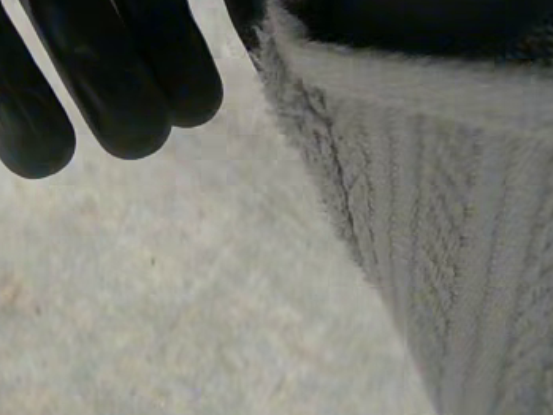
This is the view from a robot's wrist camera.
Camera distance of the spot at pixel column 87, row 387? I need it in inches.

23.4 inches.

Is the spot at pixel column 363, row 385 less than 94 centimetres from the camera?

Yes.

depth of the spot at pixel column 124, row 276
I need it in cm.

61.9 centimetres.

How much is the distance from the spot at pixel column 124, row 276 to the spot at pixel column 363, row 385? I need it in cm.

26.4 centimetres.

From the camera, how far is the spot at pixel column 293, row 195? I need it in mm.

670 millimetres.

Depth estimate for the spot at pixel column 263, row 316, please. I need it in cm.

64.1 centimetres.

